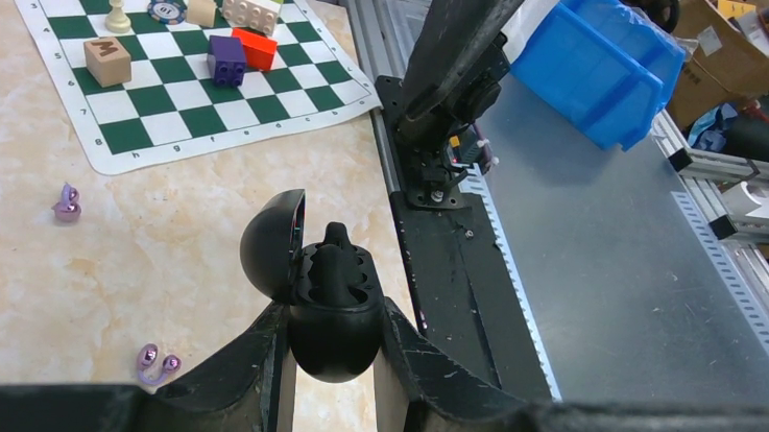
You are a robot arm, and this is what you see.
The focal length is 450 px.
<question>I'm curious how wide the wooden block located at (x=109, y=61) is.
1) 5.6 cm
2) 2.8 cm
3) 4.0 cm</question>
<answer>3)</answer>
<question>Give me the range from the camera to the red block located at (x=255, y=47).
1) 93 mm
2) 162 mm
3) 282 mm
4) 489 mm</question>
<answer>4)</answer>
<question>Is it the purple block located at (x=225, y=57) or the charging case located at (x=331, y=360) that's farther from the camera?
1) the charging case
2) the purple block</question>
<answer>2)</answer>
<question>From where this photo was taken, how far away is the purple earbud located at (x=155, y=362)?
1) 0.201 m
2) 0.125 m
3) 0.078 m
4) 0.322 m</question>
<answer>4)</answer>
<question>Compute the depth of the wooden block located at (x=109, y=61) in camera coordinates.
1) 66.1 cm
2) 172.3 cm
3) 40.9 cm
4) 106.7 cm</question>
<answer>3)</answer>
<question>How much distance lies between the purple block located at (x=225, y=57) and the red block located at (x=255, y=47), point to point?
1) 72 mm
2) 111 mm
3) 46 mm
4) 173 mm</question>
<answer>3)</answer>
